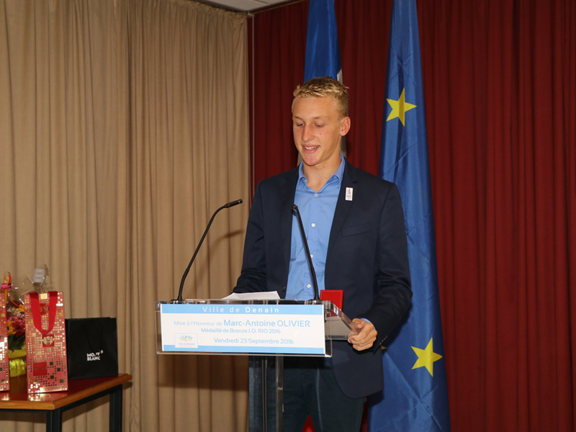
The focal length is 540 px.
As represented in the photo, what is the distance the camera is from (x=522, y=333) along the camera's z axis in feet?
9.73

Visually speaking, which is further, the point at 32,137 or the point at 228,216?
the point at 228,216

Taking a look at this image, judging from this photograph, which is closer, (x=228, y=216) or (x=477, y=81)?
(x=477, y=81)

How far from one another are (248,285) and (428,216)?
1294 mm

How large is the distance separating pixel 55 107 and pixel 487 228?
2.57 m

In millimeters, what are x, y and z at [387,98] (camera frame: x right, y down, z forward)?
(538, -641, 2927)

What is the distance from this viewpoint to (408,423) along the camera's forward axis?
8.97ft

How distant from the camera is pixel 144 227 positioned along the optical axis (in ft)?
11.5

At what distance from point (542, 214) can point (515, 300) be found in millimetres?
500

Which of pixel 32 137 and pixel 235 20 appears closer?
pixel 32 137

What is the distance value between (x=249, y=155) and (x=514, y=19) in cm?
207

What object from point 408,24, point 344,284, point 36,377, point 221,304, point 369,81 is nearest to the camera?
point 221,304

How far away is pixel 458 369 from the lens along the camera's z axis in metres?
3.22

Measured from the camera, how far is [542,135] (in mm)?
2961

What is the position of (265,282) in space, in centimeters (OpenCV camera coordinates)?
(-8, 24, 196)

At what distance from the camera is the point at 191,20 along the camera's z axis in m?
3.85

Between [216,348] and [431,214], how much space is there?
1826mm

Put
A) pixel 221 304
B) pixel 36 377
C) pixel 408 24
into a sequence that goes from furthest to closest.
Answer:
pixel 408 24
pixel 36 377
pixel 221 304

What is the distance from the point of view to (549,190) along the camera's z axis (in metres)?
2.95

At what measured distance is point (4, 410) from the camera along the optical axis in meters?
2.06

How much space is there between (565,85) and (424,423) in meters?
1.93

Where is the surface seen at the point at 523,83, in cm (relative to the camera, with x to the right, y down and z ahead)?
(131, -74, 302)

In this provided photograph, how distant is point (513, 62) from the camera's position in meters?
3.10
